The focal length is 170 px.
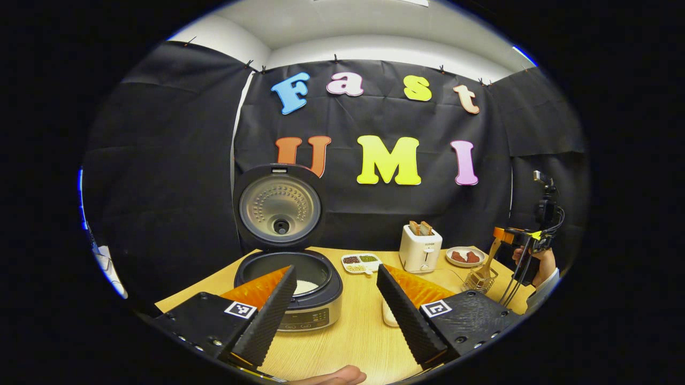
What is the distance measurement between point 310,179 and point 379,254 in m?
0.53

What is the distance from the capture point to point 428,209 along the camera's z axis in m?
0.80

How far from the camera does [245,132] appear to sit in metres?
0.83

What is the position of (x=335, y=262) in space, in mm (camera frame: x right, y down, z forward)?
(-30, 306, 645)

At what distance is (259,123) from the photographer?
841 mm

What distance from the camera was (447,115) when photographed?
731 mm

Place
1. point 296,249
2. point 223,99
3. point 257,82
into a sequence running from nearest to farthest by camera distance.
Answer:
point 296,249, point 223,99, point 257,82

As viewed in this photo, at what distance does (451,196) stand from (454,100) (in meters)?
0.67

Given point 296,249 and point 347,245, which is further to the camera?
point 347,245

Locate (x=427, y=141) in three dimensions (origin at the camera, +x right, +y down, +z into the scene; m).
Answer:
(0.451, -0.327, 0.782)

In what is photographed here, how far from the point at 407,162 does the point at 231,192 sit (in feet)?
3.28

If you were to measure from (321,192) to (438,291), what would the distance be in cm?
33.9

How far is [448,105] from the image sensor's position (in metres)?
0.72

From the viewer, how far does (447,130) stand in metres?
0.74

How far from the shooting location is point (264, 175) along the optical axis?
32.8 centimetres

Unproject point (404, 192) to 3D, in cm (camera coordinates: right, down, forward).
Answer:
(31.3, -1.8, 82.2)

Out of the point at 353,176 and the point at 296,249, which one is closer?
the point at 296,249

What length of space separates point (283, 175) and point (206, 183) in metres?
0.70

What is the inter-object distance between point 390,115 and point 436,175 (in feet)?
1.44

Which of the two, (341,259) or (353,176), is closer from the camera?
(341,259)

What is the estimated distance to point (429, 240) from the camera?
0.49 meters

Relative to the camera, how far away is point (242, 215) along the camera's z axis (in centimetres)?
35.2

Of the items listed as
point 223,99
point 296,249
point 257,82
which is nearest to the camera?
point 296,249
